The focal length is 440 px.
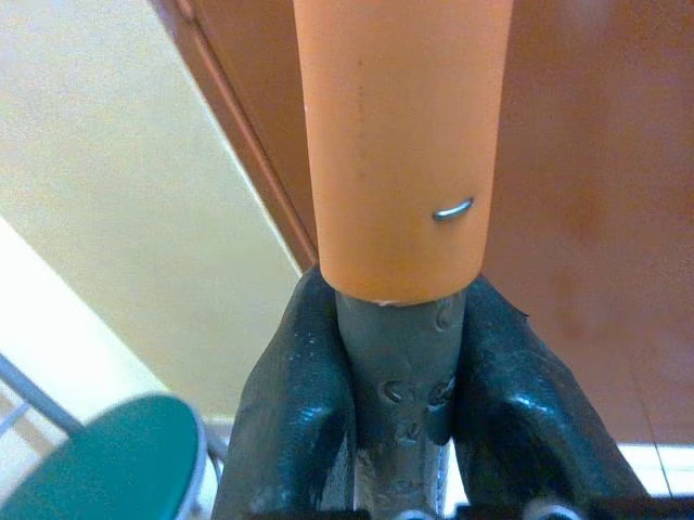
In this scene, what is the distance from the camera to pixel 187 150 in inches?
21.93

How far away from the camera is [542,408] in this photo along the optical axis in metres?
0.06

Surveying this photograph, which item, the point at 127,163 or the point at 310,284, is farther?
the point at 127,163

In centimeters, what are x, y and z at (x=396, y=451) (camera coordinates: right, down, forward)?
(0.7, 3.2, 7.4)

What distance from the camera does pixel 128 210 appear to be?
2.128ft

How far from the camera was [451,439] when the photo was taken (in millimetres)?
77

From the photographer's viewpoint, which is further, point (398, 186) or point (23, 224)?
point (23, 224)

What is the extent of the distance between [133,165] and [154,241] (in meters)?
0.13

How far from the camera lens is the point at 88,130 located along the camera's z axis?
56.8cm

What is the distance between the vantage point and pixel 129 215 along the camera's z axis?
2.144 ft

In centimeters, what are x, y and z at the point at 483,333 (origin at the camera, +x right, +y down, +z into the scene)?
(2.0, 1.1, 6.7)

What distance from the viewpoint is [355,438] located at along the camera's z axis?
73 millimetres

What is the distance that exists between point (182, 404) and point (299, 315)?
25.11 inches

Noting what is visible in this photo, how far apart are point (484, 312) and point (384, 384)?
19 millimetres

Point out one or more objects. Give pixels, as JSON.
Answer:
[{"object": "green stool", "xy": [120, 460]}]

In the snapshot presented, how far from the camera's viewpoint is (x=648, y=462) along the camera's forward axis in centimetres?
74.0

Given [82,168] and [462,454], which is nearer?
[462,454]
